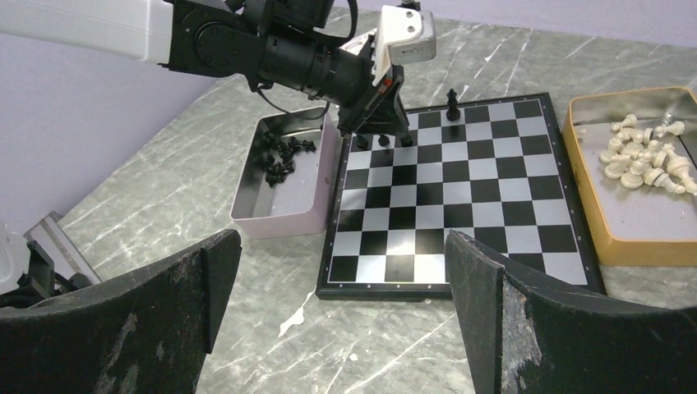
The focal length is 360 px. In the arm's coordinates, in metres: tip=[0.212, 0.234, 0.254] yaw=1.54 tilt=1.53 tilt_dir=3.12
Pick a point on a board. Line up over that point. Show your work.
Board: at (480, 180)
Where the gripper would land: (417, 369)
Offset right in the picture: about 0.098 m
Offset up in the picture: about 0.195 m
Picture right, in the arm's axes = (cos(yaw), sin(yaw)) = (cos(1.54), sin(1.54)) = (0.031, 1.000)
Picture up, in the arm's axes = (-sin(yaw), cos(yaw)) = (-1.000, 0.031)
Move = offset right * picture right + offset up * picture up = 0.098 * (0.031, 1.000) + 0.195 * (-1.000, 0.031) = (-0.192, 0.104) m
Goal = tip + move = (0.212, 0.234) + (-0.192, 0.104) = (0.020, 0.338) m
Length of the move = sqrt((-0.192)^2 + 0.104^2) = 0.218 m
Lined up before moving (within 0.02 m)? 0.218 >= 0.02, so no
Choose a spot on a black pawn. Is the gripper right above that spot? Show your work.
Black pawn: at (454, 111)
Where the gripper would land: (417, 369)
Offset right in the picture: about 0.087 m
Offset up in the picture: about 0.309 m
Picture right, in the arm's axes = (cos(yaw), sin(yaw)) = (cos(1.54), sin(1.54)) = (0.031, 1.000)
Picture up, in the arm's axes = (-sin(yaw), cos(yaw)) = (-1.000, 0.031)
Move = offset right * picture right + offset up * picture up = 0.087 * (0.031, 1.000) + 0.309 * (-1.000, 0.031) = (-0.306, 0.097) m
Goal = tip + move = (0.212, 0.234) + (-0.306, 0.097) = (-0.094, 0.331) m
Length of the move = sqrt((-0.306)^2 + 0.097^2) = 0.321 m
Lined up (within 0.02 m)? 0.321 >= 0.02, so no
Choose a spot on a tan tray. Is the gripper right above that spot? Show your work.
Tan tray: at (642, 219)
Where the gripper would land: (417, 369)
Offset right in the picture: about 0.244 m
Offset up in the picture: about 0.126 m
Picture right, in the arm's axes = (cos(yaw), sin(yaw)) = (cos(1.54), sin(1.54)) = (0.031, 1.000)
Picture up, in the arm's axes = (-sin(yaw), cos(yaw)) = (-1.000, 0.031)
Move = offset right * picture right + offset up * picture up = 0.244 * (0.031, 1.000) + 0.126 * (-1.000, 0.031) = (-0.118, 0.248) m
Goal = tip + move = (0.212, 0.234) + (-0.118, 0.248) = (0.094, 0.482) m
Length of the move = sqrt((-0.118)^2 + 0.248^2) = 0.275 m
Lined up (within 0.02 m)? 0.275 >= 0.02, so no
